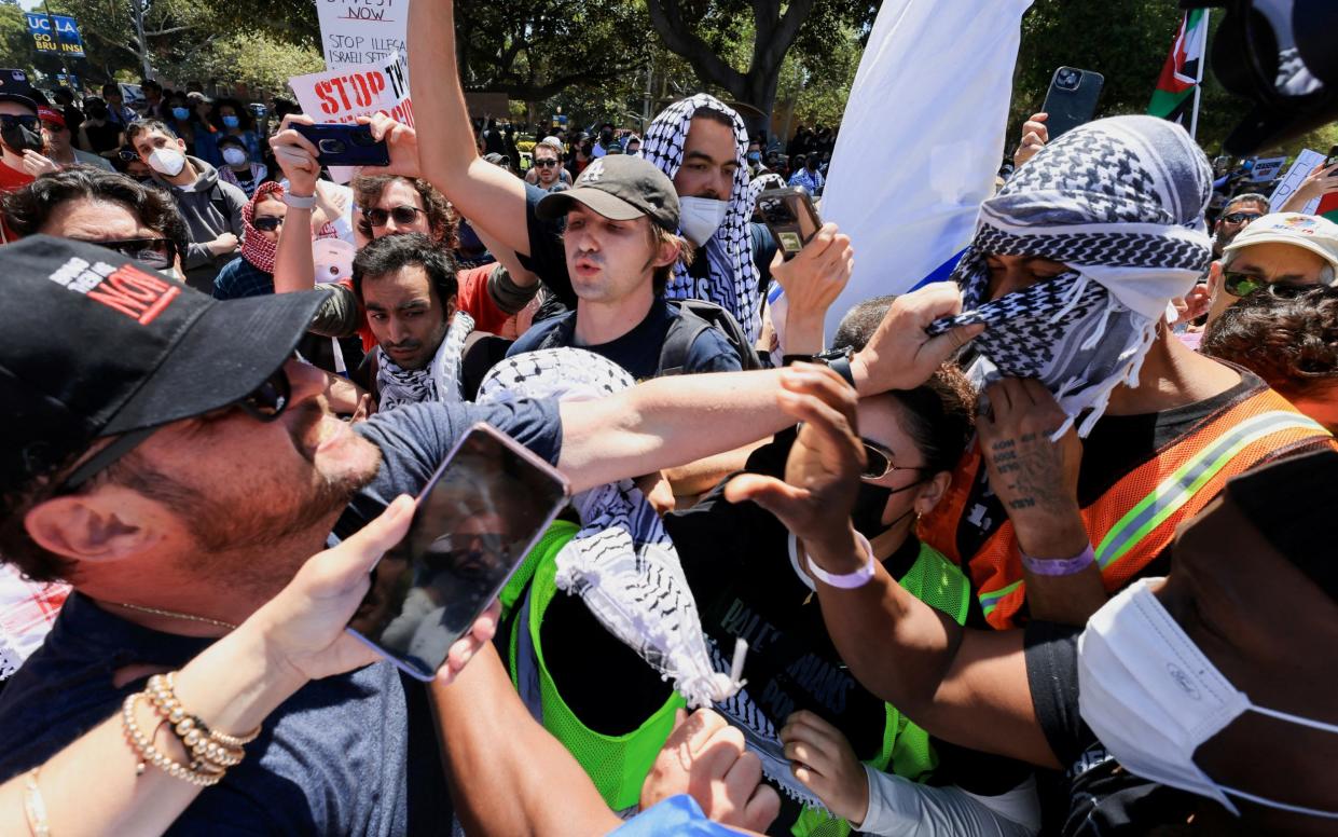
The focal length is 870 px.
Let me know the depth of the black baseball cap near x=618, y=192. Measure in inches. Looks like 41 inches.
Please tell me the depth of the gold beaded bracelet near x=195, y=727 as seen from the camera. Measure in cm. 49 centimetres.
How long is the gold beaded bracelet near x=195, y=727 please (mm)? I make the gold beaded bracelet near x=195, y=727 about 66 millimetres.
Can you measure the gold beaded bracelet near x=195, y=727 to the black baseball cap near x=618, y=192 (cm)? roughly 74 centimetres
